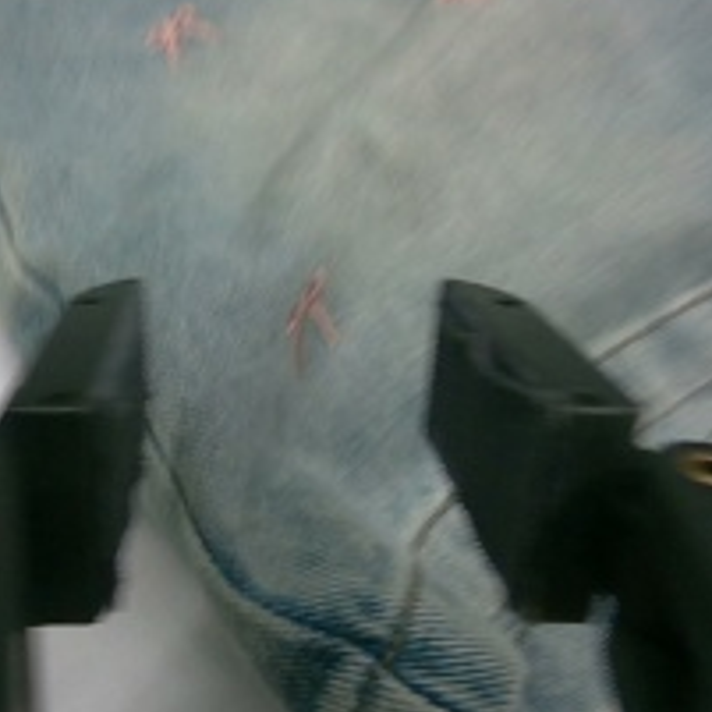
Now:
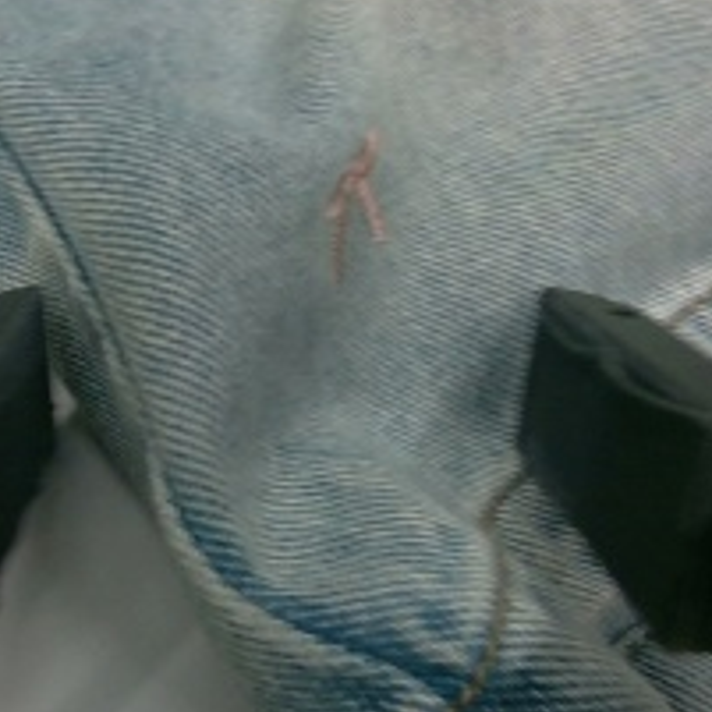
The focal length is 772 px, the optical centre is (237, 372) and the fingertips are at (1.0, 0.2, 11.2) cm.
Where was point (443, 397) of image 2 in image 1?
[388, 452]
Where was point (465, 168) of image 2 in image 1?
[398, 292]
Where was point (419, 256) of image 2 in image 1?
[368, 352]
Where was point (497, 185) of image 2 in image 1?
[421, 303]
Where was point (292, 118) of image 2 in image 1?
[264, 263]
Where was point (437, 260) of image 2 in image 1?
[381, 353]
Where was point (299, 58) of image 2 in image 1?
[271, 218]
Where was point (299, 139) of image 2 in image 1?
[268, 279]
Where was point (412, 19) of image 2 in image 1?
[355, 190]
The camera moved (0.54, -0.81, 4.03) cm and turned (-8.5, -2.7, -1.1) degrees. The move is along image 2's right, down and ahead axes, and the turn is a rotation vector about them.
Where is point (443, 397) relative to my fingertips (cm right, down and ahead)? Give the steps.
Same point in image 1: (388, 452)
Lens distortion: small
With the camera's turn undone = (388, 452) rotated by (8.5, 2.7, 1.1) degrees = (425, 341)
Shift in y = 341 - 397 = -56 px
Pixels from centre = 341 - 372 = -31 px
Depth = (focal length × move down - pixels from centre × move ahead) / shift = (772 × (-0.81) - (-31) × 4.03) / (-56) = (-625.32 - (-124.93)) / (-56) = -500.39 / (-56) = 8.9 cm
Right of the camera = (x - centre x) × depth / focal length = (443 - 237) × 8.9 / 772 = 2.4 cm
Down from the camera = (y - centre y) × depth / focal length = (397 - 372) × 8.9 / 772 = 0.3 cm
Offset = (right, down, depth) - fingertips = (2.4, 0.3, 8.9) - (1.0, 0.2, 11.2) = (1.4, 0.1, -2.3) cm
Would closing now pinch that exact spot? yes
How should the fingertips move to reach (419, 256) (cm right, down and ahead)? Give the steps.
Same point in image 1: (368, 352)
Lens distortion: too large to triangulate
Estimated depth ≈ 10.7 cm
Right of the camera = (x - centre x) × depth / focal length = (419 - 237) × 10.7 / 772 = 2.5 cm
Down from the camera = (y - centre y) × depth / focal length = (256 - 372) × 10.7 / 772 = -1.6 cm
Offset = (right, down, depth) - fingertips = (2.5, -1.6, 10.7) - (1.0, 0.2, 11.2) = (1.5, -1.8, -0.5) cm
Would closing now pinch that exact spot? no
